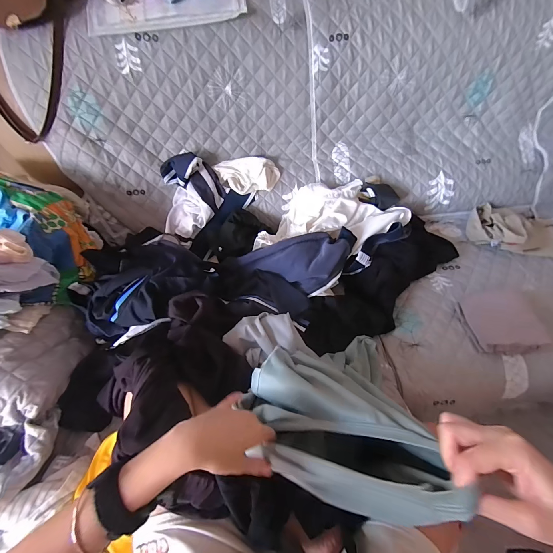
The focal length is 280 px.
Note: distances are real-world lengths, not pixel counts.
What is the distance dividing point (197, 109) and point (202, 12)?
0.637ft

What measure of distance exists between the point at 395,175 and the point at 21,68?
3.278 feet

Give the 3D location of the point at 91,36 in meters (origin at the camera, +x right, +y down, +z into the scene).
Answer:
(-0.419, -0.544, 0.639)

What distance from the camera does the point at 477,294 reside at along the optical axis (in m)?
0.75

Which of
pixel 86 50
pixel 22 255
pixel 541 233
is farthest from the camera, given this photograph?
pixel 541 233

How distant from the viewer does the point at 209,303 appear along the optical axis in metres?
0.60

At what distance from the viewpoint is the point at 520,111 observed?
0.87 metres

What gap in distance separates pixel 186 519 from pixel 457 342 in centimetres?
66.4

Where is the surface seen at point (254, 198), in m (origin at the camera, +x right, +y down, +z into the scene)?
(-0.066, -0.235, 0.849)

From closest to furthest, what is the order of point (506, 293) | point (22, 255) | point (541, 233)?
point (22, 255) < point (506, 293) < point (541, 233)

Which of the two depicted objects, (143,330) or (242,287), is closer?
(143,330)

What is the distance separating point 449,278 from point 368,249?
0.807ft

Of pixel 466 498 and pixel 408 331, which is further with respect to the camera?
pixel 408 331

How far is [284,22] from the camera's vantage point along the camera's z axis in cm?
67.0

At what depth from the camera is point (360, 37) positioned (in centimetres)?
70.2

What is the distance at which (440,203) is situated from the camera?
2.969 feet

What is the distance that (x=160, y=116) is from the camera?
0.74 meters

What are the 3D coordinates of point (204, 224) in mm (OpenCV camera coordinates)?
(-208, -151, 815)

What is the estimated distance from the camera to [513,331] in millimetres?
644

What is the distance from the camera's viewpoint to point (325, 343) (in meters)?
0.67

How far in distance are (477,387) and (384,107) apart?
77.1cm

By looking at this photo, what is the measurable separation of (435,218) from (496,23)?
19.83 inches
